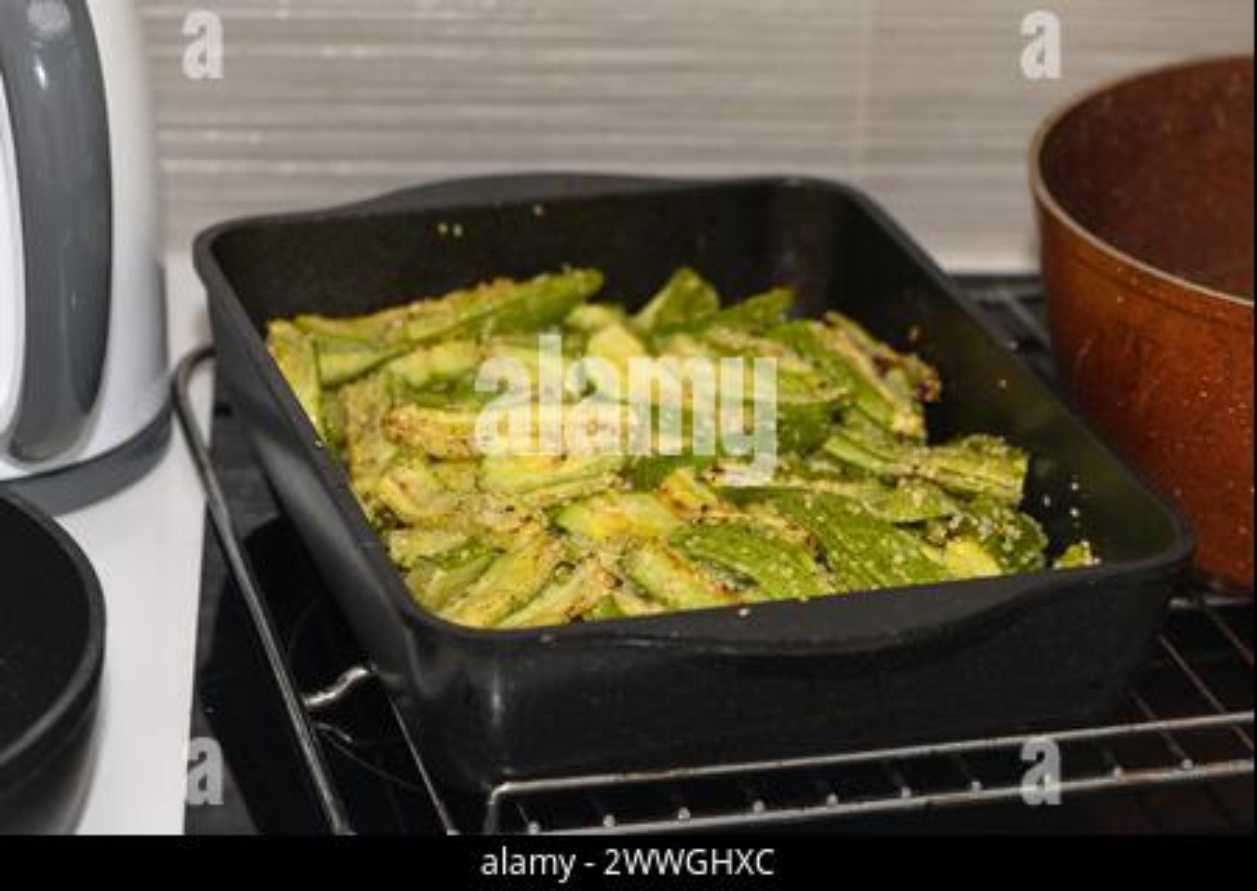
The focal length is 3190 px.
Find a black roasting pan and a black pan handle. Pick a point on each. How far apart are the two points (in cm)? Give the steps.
Black roasting pan: at (699, 654), depth ≈ 100.4 cm
Black pan handle: at (858, 621), depth ≈ 101.1 cm
Difference across the image ≈ 5.2 cm
Depth difference = 101.1 - 100.4 = 0.7 cm
Straight-line distance = √(difference across the image² + depth difference²) = √(5.2² + 0.7²) = 5.2 cm
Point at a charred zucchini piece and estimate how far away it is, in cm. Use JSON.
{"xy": [937, 462], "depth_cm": 118.0}
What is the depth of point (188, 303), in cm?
136.2
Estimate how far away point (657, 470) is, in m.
1.157
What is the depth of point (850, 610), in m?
1.015
